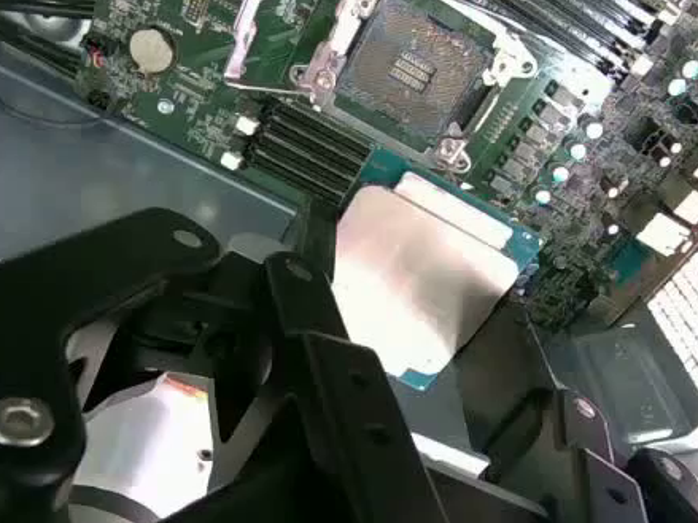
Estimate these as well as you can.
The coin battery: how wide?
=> 2.1 centimetres
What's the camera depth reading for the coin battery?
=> 29.4 centimetres
